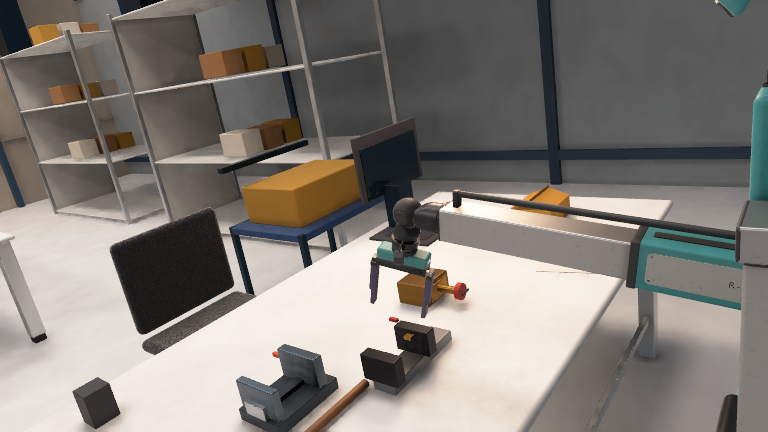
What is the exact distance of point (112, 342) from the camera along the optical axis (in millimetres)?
3589

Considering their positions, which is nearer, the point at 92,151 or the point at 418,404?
the point at 418,404

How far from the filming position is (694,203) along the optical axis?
4.217m

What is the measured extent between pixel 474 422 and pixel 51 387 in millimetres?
2954

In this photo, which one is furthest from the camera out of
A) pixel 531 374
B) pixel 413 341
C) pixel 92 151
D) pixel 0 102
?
pixel 0 102

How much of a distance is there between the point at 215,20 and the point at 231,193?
269.1 cm

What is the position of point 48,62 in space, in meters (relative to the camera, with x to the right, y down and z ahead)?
(-4.854, -2.221, 7.786)

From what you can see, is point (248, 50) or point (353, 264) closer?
point (353, 264)

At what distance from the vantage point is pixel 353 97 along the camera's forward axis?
6514 mm

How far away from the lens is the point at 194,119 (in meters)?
6.135

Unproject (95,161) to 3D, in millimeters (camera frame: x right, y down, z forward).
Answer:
(-3598, -680, 6712)

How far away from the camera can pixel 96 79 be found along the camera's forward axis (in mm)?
9946

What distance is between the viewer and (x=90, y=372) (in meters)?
3.250

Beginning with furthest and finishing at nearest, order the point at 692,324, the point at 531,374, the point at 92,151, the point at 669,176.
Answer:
the point at 92,151 > the point at 669,176 > the point at 692,324 > the point at 531,374

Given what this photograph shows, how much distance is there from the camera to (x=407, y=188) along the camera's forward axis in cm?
248.3

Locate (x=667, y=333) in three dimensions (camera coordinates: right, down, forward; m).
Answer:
(1.400, 0.580, 2.657)

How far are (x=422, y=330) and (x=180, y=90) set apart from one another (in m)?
5.407

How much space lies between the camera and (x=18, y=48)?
8.366 m

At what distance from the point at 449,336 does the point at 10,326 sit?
4.061m

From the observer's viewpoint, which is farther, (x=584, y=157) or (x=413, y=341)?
(x=584, y=157)

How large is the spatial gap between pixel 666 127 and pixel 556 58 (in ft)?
3.698

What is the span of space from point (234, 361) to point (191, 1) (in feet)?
14.213

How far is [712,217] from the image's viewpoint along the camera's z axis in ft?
12.805
